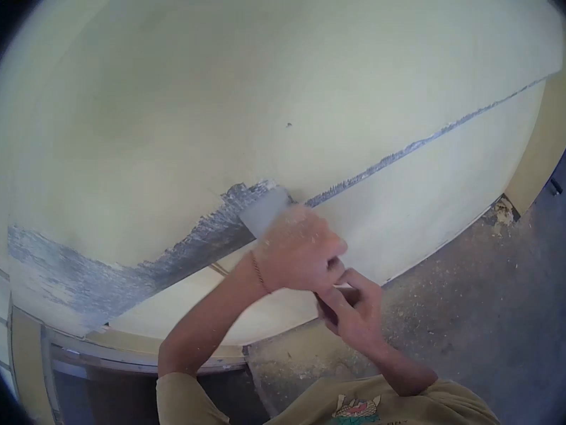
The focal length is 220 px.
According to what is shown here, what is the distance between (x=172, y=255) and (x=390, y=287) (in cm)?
134.6

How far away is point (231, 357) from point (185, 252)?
1475 mm

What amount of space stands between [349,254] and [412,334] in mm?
893

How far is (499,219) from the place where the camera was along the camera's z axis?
102.9 cm

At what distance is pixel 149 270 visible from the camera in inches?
11.64

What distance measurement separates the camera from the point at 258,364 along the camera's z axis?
4.508 ft

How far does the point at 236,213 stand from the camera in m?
0.264

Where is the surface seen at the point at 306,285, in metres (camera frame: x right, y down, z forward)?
(0.025, 0.078, 0.225)

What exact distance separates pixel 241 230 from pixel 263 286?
0.095 m

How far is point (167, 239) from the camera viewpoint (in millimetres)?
264

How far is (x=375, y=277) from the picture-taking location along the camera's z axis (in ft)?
3.658

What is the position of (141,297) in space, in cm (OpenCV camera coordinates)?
(-29.4, 17.2, 35.3)

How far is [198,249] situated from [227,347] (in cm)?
129.1

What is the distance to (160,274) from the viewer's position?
313 millimetres

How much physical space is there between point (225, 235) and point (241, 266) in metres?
0.073

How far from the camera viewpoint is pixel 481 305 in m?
0.859

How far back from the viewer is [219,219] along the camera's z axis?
0.865ft

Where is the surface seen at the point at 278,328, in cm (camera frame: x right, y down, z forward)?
(-4.0, 76.4, 129.6)
